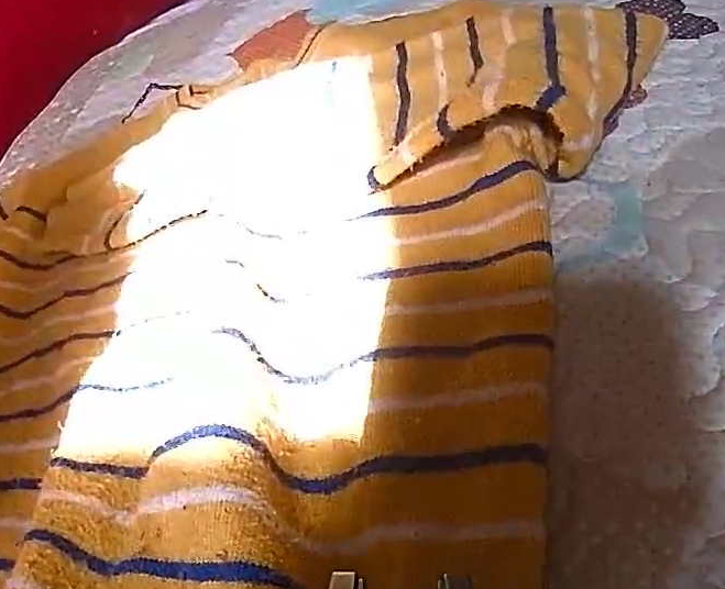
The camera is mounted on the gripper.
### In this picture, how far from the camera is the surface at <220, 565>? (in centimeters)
15.8 centimeters.

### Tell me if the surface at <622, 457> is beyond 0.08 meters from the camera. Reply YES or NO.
YES.

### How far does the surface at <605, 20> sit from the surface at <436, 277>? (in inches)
7.3 inches.

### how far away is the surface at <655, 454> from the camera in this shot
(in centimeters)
16.6 centimeters.

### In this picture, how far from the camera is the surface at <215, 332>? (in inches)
9.6 inches.

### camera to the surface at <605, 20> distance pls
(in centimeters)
31.1 centimeters.

